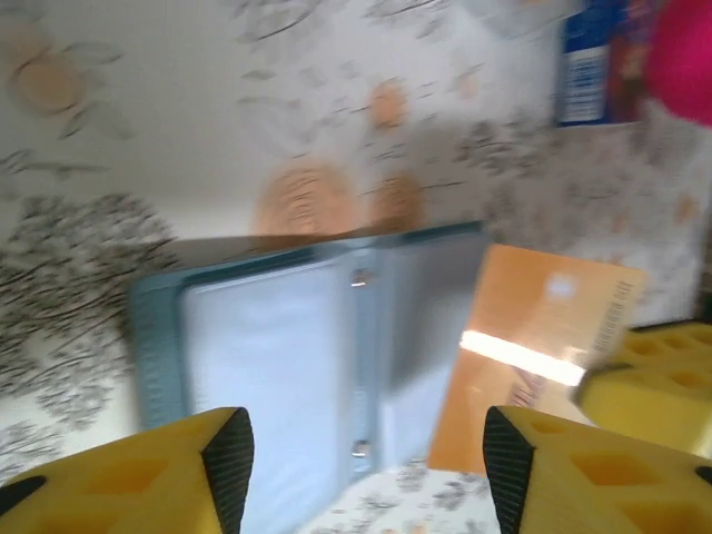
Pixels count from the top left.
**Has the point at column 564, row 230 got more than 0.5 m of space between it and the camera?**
No

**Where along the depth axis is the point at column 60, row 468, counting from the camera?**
The range from the camera to the point at column 60, row 468 is 0.065 m.

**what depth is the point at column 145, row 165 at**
The estimated depth of the point at column 145, row 165 from the camera is 0.109 m.

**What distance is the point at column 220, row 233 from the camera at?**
Relative to the camera, the point at column 220, row 233 sits at a depth of 0.126 m.

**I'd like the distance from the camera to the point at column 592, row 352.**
In this image, the depth of the point at column 592, row 352 is roughly 0.143 m.

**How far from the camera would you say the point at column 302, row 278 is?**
The distance from the camera to the point at column 302, row 278 is 0.132 m.

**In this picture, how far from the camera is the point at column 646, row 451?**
The point at column 646, row 451 appears at a camera distance of 0.068 m.

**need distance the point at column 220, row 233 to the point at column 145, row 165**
The distance separating the point at column 220, row 233 and the point at column 145, row 165 is roughly 0.027 m.

